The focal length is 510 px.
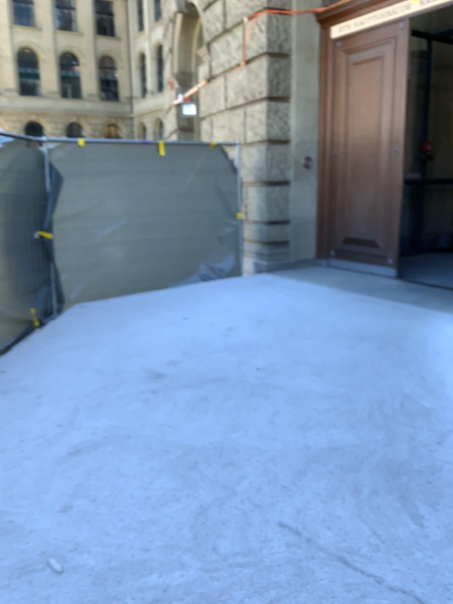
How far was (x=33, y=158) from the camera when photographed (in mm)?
4926

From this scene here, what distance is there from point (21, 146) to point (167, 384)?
289 cm

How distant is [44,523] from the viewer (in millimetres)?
2100

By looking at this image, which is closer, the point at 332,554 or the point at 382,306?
the point at 332,554

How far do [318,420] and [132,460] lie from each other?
103 cm

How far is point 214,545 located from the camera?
1960 millimetres

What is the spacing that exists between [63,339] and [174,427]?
1938mm

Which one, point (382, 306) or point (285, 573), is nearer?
point (285, 573)

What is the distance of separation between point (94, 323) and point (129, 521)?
2.92m

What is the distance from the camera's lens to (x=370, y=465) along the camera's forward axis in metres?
2.41

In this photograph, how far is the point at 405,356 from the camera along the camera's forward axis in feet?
11.9

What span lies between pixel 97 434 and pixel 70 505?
586 mm

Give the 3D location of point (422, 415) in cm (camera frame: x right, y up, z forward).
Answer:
(108, -64, 281)

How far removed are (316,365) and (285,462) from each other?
1.20 m

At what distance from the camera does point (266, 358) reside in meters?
3.73

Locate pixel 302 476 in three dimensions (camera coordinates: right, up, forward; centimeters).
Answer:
(34, -81, 234)

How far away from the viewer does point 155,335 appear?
4.35 metres

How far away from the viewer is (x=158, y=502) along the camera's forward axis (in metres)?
2.20

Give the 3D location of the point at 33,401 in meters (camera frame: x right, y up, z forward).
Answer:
(-1.22, -0.63, 3.19)

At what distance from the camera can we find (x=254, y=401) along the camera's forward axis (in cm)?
308
